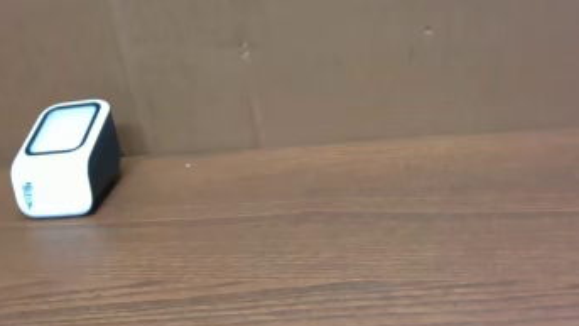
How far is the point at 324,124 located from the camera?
0.632 meters

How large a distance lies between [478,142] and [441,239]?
184mm

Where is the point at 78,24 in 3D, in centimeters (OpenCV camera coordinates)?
(-24.9, -16.3, 62.6)

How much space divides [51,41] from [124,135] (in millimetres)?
143

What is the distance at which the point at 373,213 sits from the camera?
488 millimetres

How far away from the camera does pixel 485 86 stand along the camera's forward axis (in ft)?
1.926

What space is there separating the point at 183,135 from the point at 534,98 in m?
0.389

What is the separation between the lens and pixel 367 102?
61.3 centimetres

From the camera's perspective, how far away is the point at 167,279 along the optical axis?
433 millimetres

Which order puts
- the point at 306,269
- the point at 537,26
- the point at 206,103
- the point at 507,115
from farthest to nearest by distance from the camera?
the point at 206,103, the point at 507,115, the point at 537,26, the point at 306,269

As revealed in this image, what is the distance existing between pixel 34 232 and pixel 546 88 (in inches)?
21.17

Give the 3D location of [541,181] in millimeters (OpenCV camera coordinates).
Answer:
(217, 17, 500)

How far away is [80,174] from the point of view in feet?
1.745

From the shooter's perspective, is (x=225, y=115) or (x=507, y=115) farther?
(x=225, y=115)

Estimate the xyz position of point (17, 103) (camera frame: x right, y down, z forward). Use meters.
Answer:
(-0.357, -0.078, 0.688)

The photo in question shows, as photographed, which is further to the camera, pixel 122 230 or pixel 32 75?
pixel 32 75

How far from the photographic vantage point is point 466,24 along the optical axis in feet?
1.848

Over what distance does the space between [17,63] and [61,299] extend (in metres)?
0.372

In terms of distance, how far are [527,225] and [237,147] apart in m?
0.339

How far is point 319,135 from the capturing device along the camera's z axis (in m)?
0.639

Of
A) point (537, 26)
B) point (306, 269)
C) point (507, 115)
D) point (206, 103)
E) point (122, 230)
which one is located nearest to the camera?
point (306, 269)

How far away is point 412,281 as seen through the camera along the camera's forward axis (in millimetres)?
397

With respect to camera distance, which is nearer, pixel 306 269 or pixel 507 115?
pixel 306 269
